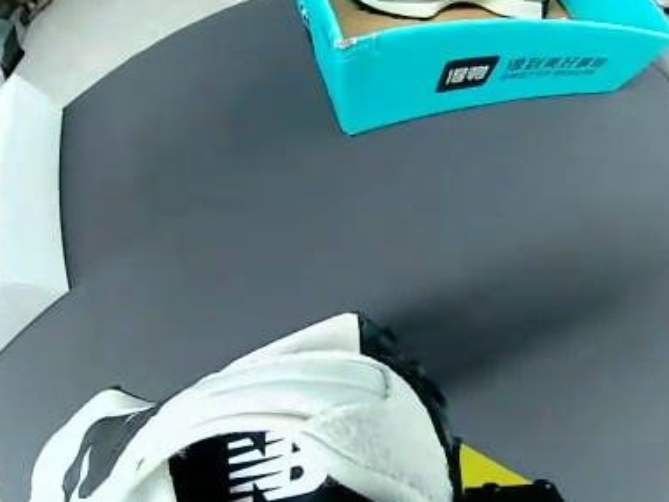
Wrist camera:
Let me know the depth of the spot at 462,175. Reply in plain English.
In this image, the depth of the spot at 462,175 is roughly 0.378 m.
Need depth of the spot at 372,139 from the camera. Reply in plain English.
The camera sees the spot at 372,139 at a depth of 0.393 m.
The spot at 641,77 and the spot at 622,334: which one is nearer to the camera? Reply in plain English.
Of the spot at 641,77 and the spot at 622,334, the camera is closer to the spot at 622,334.
